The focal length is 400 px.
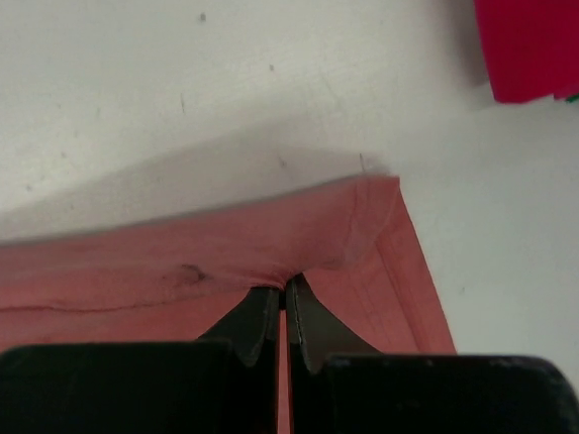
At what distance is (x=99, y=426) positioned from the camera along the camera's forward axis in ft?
0.096

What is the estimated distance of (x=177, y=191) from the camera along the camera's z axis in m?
0.212

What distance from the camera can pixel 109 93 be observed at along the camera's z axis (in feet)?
0.652

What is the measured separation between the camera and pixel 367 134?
0.691 ft

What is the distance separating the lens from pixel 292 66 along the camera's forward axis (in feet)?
0.658

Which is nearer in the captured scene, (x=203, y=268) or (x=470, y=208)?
(x=203, y=268)

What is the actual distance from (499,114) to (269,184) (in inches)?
5.05

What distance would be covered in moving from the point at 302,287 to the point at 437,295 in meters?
0.137

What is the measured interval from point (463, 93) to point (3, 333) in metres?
0.269

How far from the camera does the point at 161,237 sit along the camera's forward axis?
20.2cm

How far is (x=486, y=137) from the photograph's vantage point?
21.5 centimetres

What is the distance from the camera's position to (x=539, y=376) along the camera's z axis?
1.26 inches

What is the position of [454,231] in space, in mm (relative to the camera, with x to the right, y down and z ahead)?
(94, 8, 226)

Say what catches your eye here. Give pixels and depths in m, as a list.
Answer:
- hem [400, 262]: 0.217 m
- crimson-pink t-shirt [542, 35]: 0.162 m

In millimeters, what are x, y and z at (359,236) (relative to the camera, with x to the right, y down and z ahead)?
(36, 10, 206)

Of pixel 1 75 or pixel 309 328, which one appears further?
pixel 1 75

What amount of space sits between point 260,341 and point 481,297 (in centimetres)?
20.0

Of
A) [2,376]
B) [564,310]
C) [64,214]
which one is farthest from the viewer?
[564,310]
